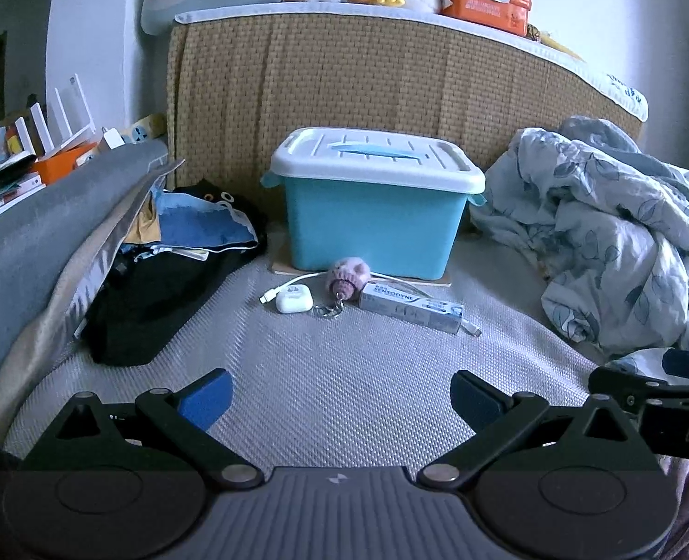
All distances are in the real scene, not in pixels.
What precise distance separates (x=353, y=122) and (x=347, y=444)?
54.6cm

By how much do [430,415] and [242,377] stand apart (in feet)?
0.576

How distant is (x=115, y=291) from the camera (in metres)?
0.346

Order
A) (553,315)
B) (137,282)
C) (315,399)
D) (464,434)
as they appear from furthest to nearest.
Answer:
(553,315) → (137,282) → (315,399) → (464,434)

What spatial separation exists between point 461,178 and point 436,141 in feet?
0.556

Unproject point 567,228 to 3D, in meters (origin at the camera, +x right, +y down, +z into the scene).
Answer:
(0.327, -0.078, 0.428)

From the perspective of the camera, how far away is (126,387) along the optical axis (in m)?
0.274

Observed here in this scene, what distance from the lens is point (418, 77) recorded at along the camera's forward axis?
0.565 meters

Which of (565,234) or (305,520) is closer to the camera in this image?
(305,520)

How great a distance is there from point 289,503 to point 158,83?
883 mm

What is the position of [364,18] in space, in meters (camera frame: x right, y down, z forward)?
(0.037, -0.484, 0.505)

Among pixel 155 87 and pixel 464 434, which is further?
pixel 155 87

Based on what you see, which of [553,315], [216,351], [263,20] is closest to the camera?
[216,351]

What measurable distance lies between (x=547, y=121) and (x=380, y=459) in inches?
29.14

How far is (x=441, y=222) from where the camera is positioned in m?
0.426

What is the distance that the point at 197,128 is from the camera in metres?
0.577

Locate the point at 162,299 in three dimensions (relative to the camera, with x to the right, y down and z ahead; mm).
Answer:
(-210, 21, 360)

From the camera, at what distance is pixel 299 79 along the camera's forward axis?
55.5 centimetres

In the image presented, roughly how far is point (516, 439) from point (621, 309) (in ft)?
1.354

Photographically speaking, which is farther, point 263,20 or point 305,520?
point 263,20

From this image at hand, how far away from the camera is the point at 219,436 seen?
24.8 centimetres

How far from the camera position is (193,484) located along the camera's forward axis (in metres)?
0.052

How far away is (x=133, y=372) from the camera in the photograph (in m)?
0.293
